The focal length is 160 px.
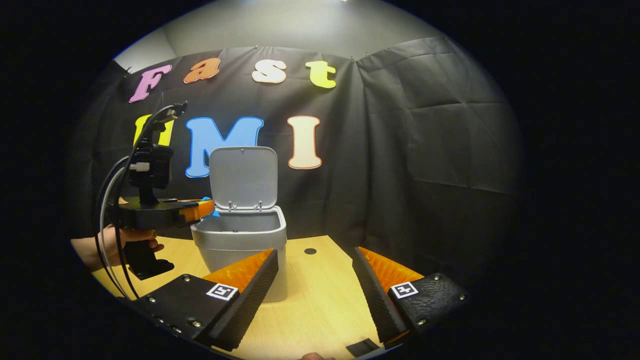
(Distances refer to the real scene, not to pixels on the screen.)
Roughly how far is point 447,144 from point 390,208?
46.5 cm

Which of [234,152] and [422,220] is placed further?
[422,220]

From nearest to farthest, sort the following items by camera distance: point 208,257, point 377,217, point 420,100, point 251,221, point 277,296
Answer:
point 208,257, point 277,296, point 251,221, point 420,100, point 377,217

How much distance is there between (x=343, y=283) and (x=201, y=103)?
1016 millimetres

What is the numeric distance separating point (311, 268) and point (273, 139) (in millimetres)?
620

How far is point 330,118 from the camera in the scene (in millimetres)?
758

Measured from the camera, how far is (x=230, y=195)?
423 mm

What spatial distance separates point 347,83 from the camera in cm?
76.4

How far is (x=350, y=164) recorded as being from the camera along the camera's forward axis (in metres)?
0.81

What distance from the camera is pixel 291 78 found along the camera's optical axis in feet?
2.15

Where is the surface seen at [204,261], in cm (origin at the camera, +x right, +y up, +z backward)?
(-23.9, -18.8, -24.3)

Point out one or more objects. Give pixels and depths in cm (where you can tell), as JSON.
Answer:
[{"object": "blue paper", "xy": [215, 214]}, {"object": "cable", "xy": [102, 212]}, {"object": "grey desktop bin", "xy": [240, 240], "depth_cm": 25.4}, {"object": "wooden table", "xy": [320, 300], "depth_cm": 33.8}]

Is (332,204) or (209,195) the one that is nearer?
(209,195)

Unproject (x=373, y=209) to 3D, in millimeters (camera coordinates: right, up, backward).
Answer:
(320, -155, -832)

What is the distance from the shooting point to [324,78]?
2.348 ft

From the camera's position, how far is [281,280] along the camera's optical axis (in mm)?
319

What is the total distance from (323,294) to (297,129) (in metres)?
0.75

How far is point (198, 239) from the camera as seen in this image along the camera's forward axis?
22.8 centimetres
